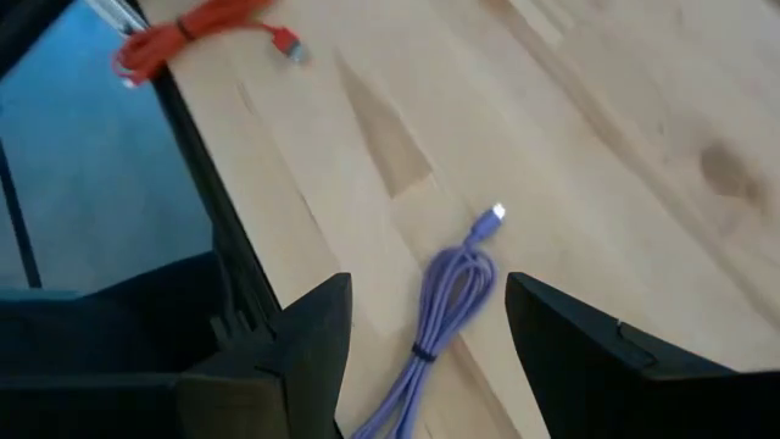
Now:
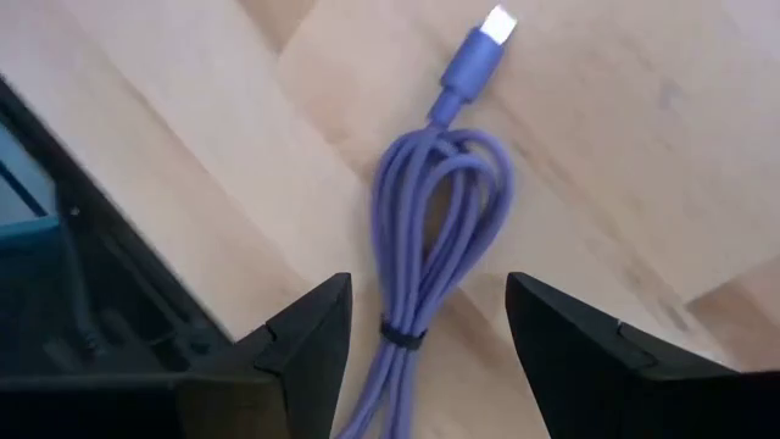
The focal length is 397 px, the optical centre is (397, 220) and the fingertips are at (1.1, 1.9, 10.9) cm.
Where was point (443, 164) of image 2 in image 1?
[465, 263]
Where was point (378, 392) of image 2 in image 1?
[400, 390]
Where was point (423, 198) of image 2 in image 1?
[453, 278]
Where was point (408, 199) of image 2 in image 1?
[446, 277]
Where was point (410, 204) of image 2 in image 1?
[446, 280]
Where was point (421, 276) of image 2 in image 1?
[442, 320]
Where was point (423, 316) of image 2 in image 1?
[438, 343]
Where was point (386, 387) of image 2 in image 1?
[406, 389]
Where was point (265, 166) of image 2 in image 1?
[366, 250]
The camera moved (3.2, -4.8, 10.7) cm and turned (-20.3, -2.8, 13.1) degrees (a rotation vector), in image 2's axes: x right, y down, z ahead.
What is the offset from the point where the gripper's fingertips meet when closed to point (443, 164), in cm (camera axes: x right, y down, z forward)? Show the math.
In image 1: (465, 263)
Lens distortion: small
Without the rotation = (465, 263) rotated by (20.3, 2.8, -13.1) degrees = (479, 101)
Parallax in y = 101 - 164 = -63 px
Pixels from centre = 101 - 220 = -119 px
Depth = (focal length * move down - pixels from centre * move ahead) / parallax = (397 * (-4.8) - (-119) * 10.7) / (-63) = (-1905.6 - (-1273.3)) / (-63) = -632.3 / (-63) = 10.0 cm
Right of the camera = (x - centre x) * depth / focal length = (443 - 397) * 10.0 / 397 = 1.2 cm
Down from the camera = (y - centre y) * depth / focal length = (164 - 220) * 10.0 / 397 = -1.4 cm
From the fingertips = (right, down, depth) - fingertips = (1.2, -1.4, 10.0) - (1.1, 1.9, 10.9) = (0.1, -3.3, -0.9) cm
Between the fingers? no
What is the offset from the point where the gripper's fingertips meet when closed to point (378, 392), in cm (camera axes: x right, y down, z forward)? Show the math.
In image 1: (400, 390)
Lens distortion: small
Without the rotation = (400, 390) rotated by (20.3, 2.8, -13.1) degrees = (439, 235)
Parallax in y = 235 - 392 = -157 px
Pixels from centre = 235 - 220 = 15 px
Depth = (focal length * move down - pixels from centre * move ahead) / parallax = (397 * (-4.8) - 15 * 10.7) / (-157) = (-1905.6 - 160.5) / (-157) = -2066.1 / (-157) = 13.2 cm
Right of the camera = (x - centre x) * depth / focal length = (378 - 397) * 13.2 / 397 = -0.6 cm
Down from the camera = (y - centre y) * depth / focal length = (392 - 220) * 13.2 / 397 = 5.7 cm
From the fingertips = (right, down, depth) - fingertips = (-0.6, 5.7, 13.2) - (1.1, 1.9, 10.9) = (-1.7, 3.8, 2.3) cm
Between the fingers? no
